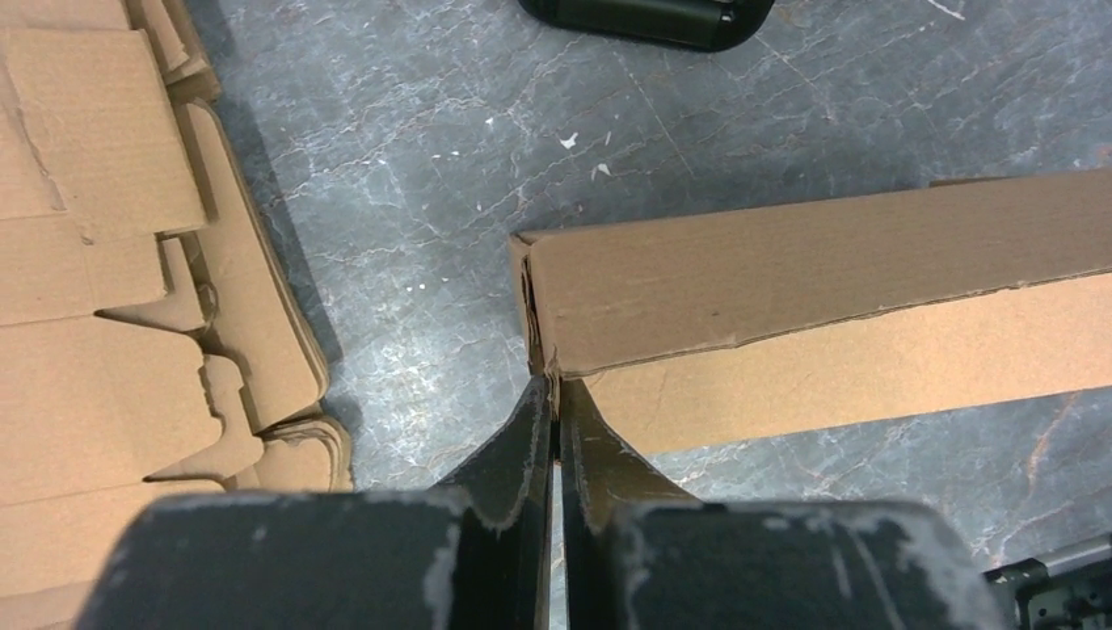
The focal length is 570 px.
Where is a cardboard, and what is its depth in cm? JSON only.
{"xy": [804, 315], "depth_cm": 14.9}
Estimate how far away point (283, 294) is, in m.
0.289
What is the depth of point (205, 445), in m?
0.291
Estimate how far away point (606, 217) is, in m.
0.334
